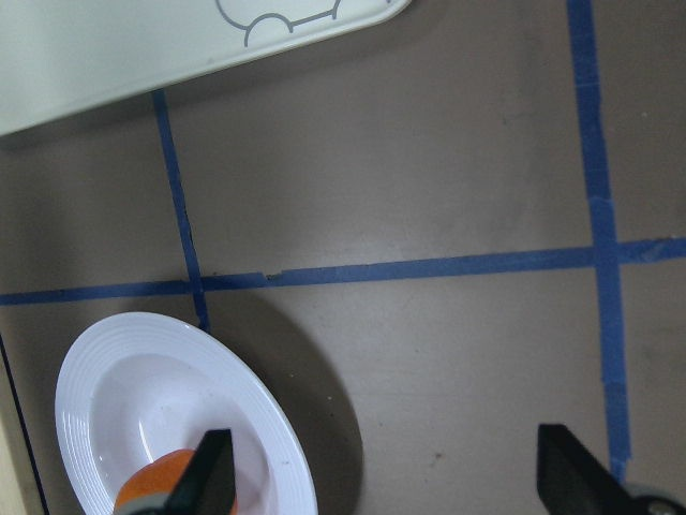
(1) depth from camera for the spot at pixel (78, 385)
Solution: The distance from the camera to the spot at pixel (78, 385) comes out to 0.356 m.
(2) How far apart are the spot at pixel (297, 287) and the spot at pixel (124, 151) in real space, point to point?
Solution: The distance separating the spot at pixel (297, 287) and the spot at pixel (124, 151) is roughly 0.154 m.
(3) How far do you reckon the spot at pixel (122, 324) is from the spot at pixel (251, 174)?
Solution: The vector from the spot at pixel (122, 324) to the spot at pixel (251, 174) has a length of 0.130 m.
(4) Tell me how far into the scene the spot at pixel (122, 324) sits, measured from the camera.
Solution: Looking through the camera, the spot at pixel (122, 324) is about 0.322 m away.
